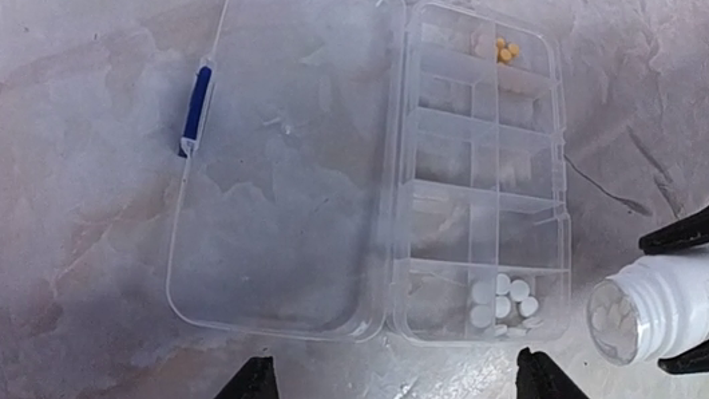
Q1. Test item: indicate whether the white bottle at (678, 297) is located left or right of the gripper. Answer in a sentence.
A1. I'd say right.

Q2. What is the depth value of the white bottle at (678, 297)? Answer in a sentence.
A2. It's about 10.6 centimeters away.

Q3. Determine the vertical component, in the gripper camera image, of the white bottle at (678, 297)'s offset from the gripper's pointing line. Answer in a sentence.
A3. You need 0.3 centimeters up.

